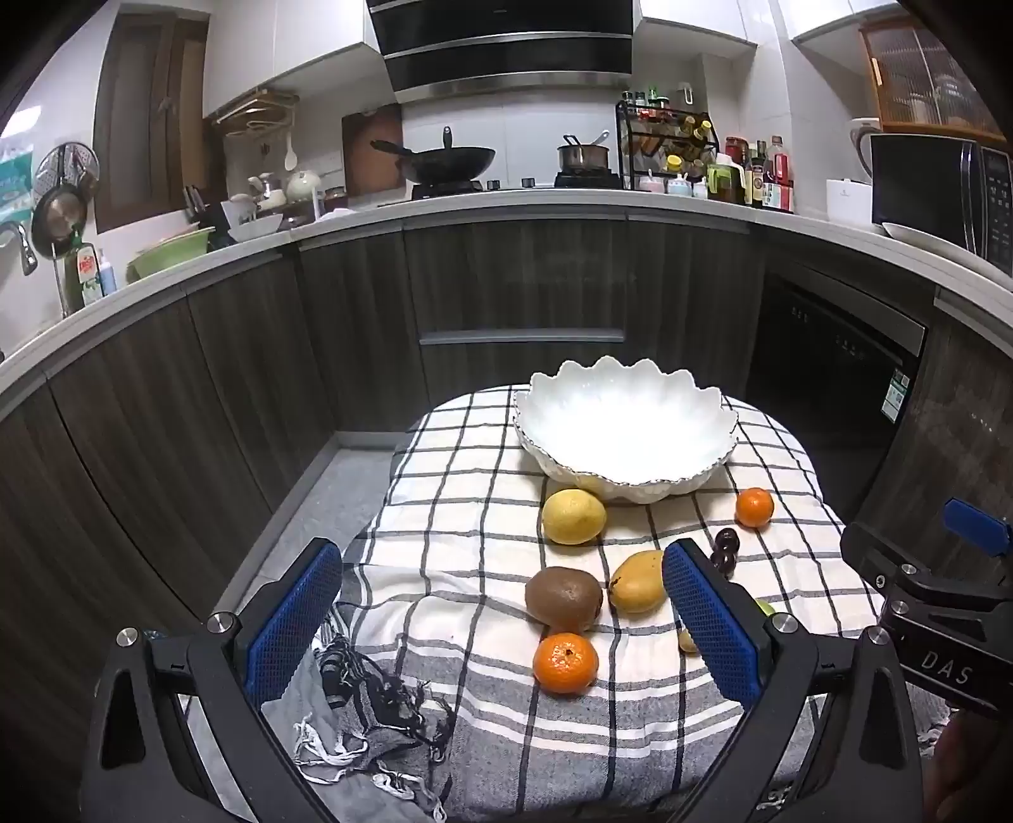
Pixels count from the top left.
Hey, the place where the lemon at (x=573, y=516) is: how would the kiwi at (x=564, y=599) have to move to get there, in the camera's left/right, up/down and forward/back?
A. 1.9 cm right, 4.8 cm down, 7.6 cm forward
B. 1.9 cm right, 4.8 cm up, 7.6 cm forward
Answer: B.
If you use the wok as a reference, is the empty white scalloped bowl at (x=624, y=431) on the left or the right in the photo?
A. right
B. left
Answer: A.
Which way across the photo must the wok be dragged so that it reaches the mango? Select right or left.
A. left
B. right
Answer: B.
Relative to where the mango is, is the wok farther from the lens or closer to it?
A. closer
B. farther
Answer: B.
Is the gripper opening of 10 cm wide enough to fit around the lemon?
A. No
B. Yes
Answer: B.
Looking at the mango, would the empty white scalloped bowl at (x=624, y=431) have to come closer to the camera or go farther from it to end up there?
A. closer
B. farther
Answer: A.
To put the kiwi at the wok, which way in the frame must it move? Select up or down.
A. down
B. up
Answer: B.
